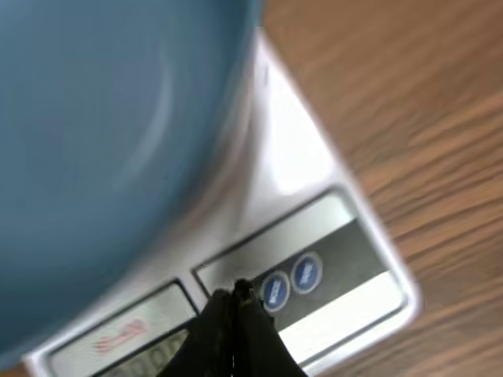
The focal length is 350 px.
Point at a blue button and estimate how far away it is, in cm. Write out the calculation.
Location: (307, 271)
Opposite edges: (307, 254), (307, 293)
Apparent size = 293 - 254 = 39 px
Physical size ~ 1.5 cm
Depth = focal length * physical size / apparent size = 350 * 1.5 / 39 = 13.5 cm
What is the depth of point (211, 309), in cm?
8.1
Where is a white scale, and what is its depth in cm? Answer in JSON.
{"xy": [278, 228], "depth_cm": 13.6}
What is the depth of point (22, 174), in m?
0.123
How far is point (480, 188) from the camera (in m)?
0.149
